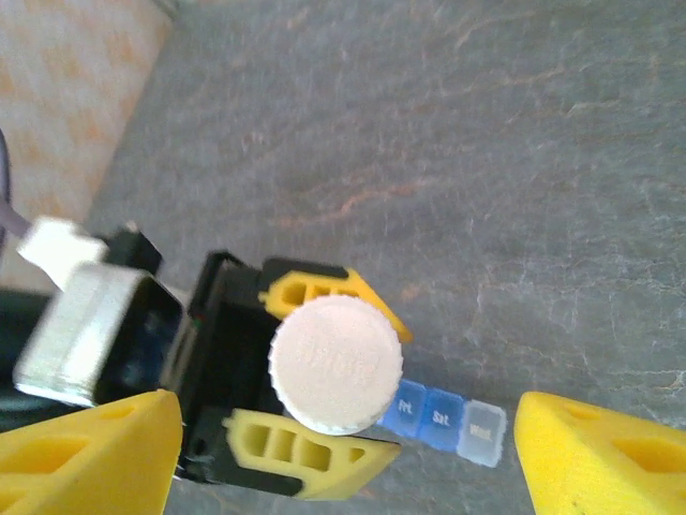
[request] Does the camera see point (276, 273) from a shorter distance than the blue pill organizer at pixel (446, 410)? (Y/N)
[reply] Y.
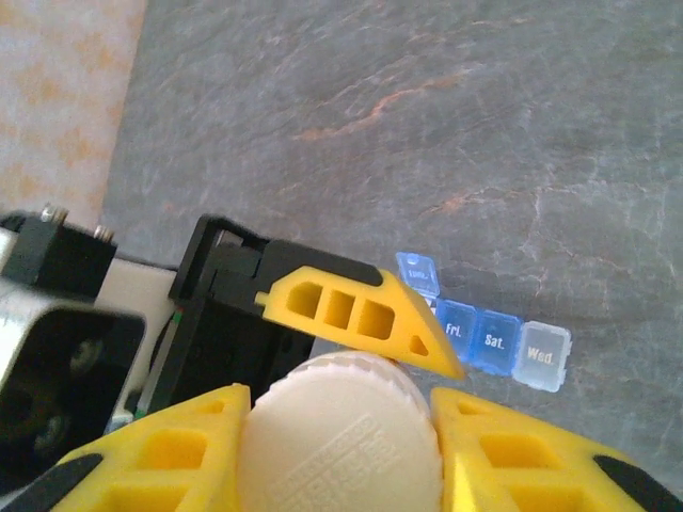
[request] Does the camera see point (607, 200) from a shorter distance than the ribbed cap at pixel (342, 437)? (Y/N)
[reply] N.
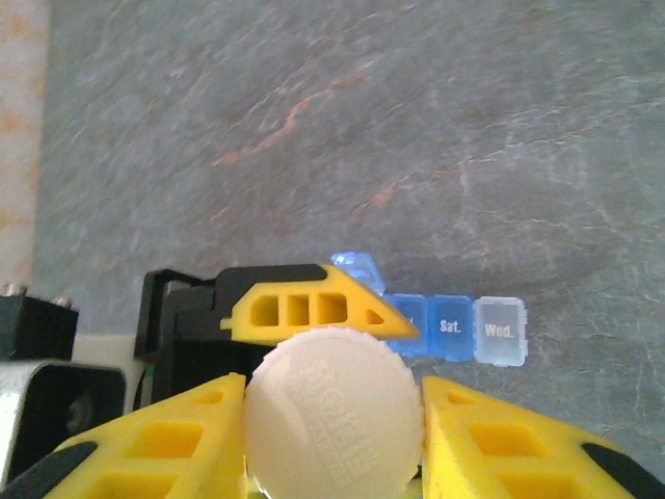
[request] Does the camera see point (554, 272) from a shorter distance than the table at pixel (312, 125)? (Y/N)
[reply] Y.
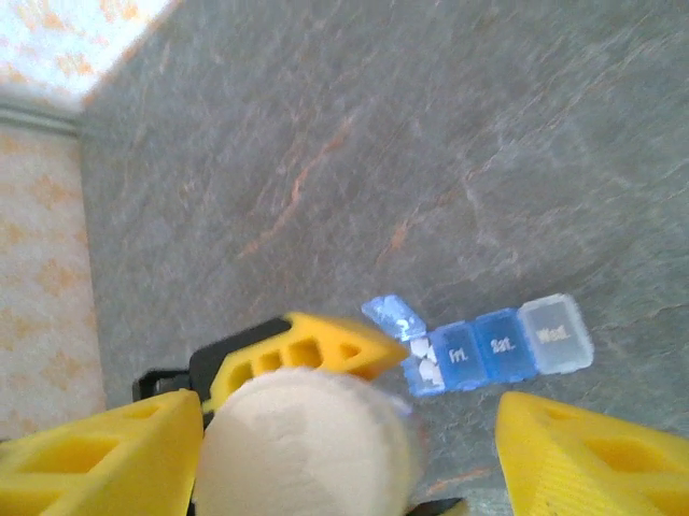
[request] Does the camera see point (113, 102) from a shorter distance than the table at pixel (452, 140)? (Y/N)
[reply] N.
